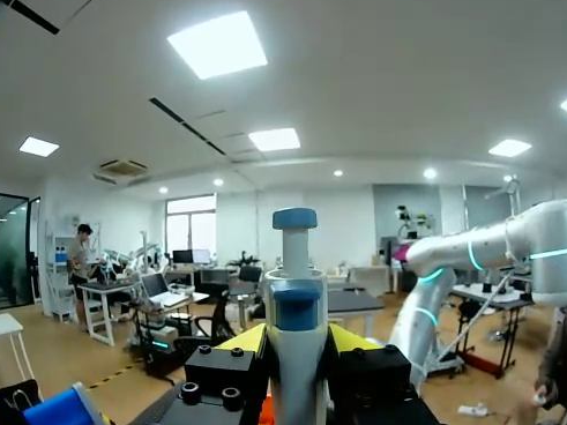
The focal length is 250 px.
1. distance from the point at column 452, row 341 to the point at column 341, row 76, in meters? Leave out the unit.
3.12
2. Depth to the point at column 452, row 341, please. (Unit: meters) Leave out the unit.
2.11
3. How much distance lies between the point at column 353, row 143 and the point at column 489, row 278, point to point, in meters? Leave out the unit.
3.02
